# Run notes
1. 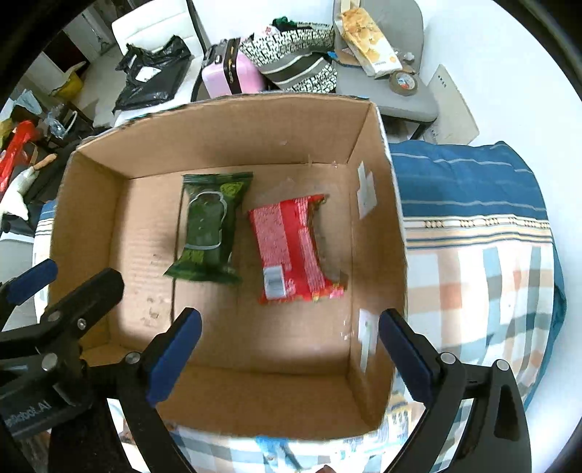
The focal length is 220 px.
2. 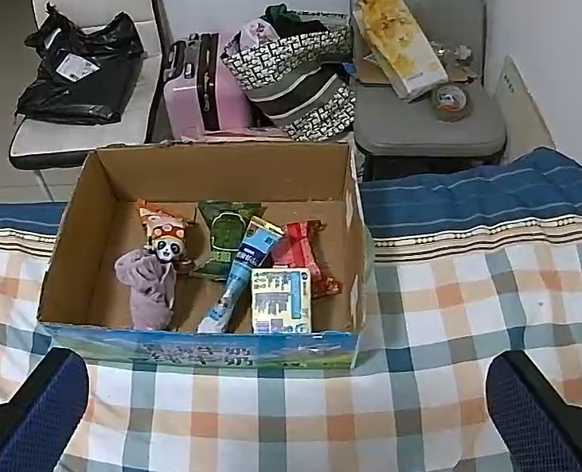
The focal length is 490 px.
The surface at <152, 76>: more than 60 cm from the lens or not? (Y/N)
Y
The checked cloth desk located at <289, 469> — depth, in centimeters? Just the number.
47.3
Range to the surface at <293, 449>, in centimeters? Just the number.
48.5
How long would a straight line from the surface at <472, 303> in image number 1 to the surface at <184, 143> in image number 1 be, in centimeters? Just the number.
37.8
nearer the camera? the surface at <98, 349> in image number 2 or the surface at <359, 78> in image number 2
surface at <98, 349> in image number 2
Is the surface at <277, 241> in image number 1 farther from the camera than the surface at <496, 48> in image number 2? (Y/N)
N
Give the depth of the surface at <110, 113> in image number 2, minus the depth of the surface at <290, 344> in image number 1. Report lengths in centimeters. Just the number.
102.0
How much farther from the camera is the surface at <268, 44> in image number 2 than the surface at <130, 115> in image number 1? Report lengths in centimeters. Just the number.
48.3
